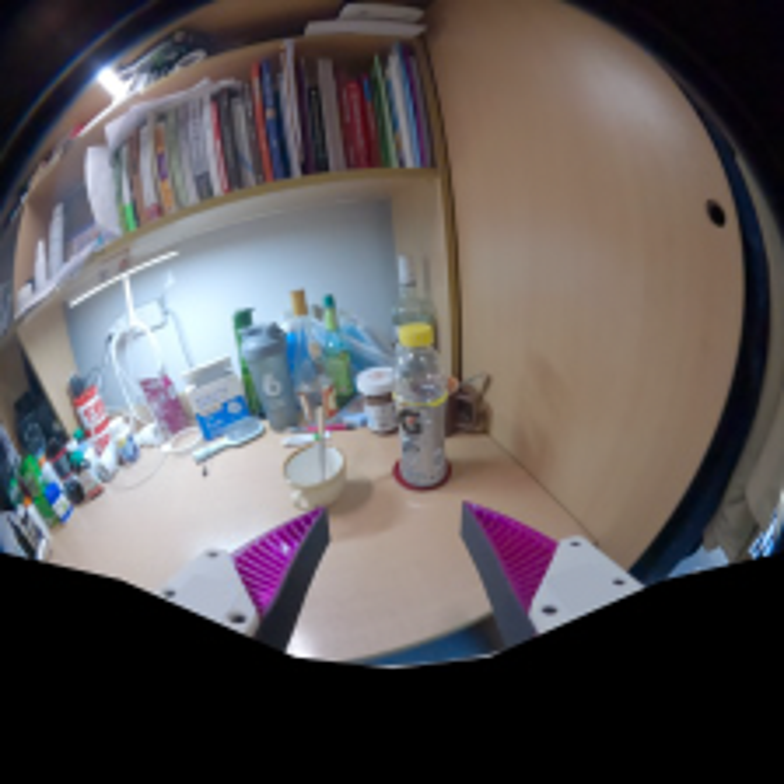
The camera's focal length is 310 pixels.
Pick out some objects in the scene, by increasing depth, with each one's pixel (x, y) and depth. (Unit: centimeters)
- plastic bottle with yellow cap: [421, 390], 37.5 cm
- gray shaker bottle: [264, 348], 53.7 cm
- brown jar with white lid: [376, 383], 55.4 cm
- clear glass bottle: [411, 309], 59.9 cm
- green glass bottle: [334, 355], 63.8 cm

